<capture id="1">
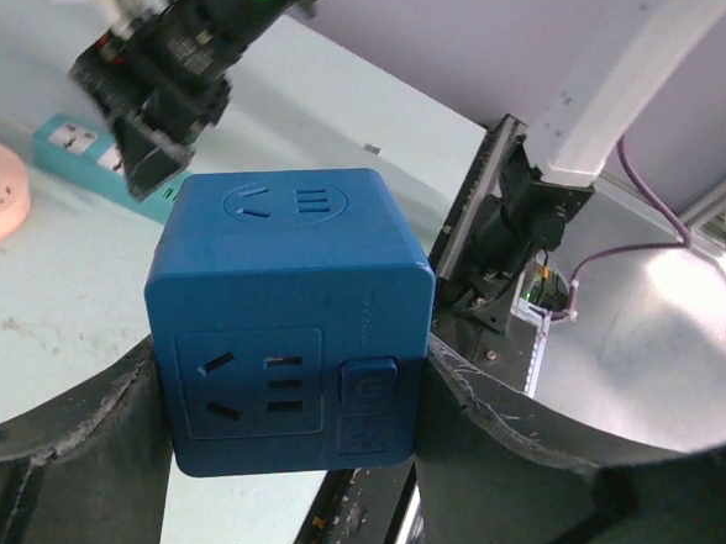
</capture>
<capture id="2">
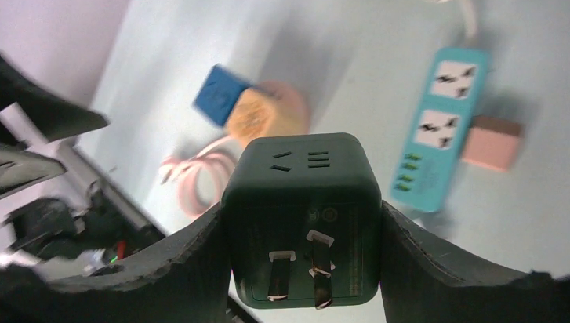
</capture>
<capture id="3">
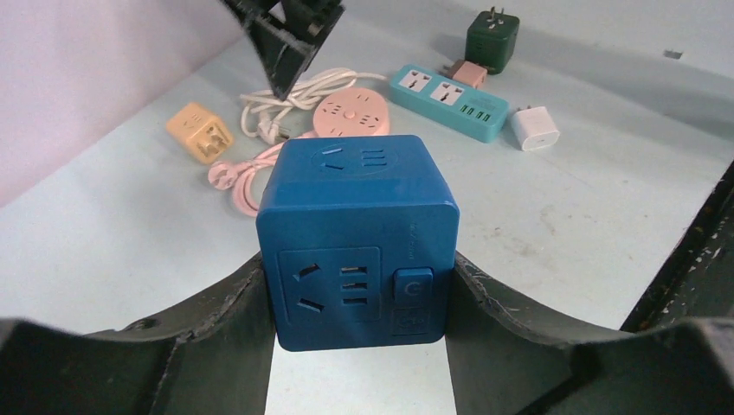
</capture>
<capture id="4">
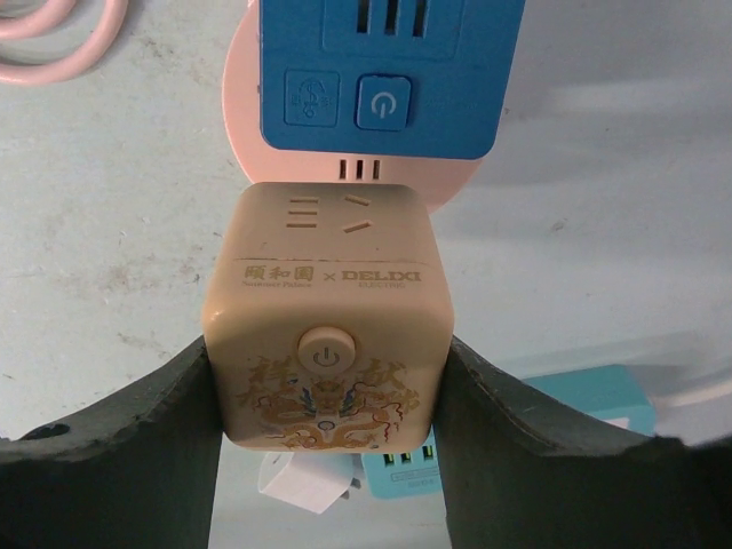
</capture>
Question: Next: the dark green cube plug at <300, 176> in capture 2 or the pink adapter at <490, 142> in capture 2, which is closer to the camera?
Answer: The dark green cube plug

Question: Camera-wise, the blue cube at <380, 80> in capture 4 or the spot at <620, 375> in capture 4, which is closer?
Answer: The blue cube at <380, 80> in capture 4

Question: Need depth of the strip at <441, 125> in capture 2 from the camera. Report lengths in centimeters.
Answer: About 30.9cm

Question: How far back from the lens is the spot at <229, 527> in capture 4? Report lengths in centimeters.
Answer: About 34.9cm

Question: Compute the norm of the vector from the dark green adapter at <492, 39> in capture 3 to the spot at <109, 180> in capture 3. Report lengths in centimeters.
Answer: About 57.2cm

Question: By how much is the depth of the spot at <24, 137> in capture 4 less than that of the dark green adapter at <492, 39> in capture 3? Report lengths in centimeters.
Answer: 28.5cm

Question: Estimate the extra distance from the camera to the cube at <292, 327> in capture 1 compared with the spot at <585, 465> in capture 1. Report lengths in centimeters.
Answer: About 5.2cm

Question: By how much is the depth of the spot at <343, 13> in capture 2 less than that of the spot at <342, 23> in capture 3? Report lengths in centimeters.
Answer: 21.7cm

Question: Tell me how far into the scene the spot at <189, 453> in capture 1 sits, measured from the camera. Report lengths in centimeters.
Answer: About 11.7cm

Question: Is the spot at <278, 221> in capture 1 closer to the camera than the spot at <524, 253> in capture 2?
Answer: Yes

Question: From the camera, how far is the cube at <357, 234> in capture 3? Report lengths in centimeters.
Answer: About 10.7cm

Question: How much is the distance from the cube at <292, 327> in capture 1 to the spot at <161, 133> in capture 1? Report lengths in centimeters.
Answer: About 31.9cm

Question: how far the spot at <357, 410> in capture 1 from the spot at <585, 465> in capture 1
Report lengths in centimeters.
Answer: About 6.9cm

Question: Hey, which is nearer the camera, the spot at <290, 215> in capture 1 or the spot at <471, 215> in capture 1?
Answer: The spot at <290, 215> in capture 1

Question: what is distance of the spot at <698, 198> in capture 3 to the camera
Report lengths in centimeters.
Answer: About 39.4cm

